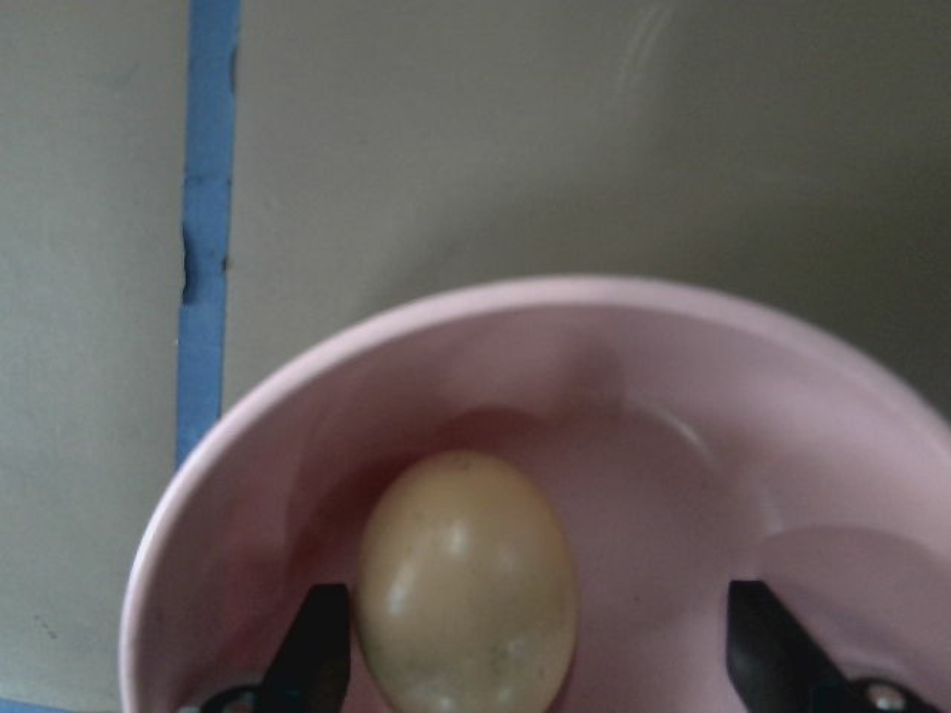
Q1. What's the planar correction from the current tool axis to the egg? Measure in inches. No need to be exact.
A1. 1 inch left, then 1 inch up.

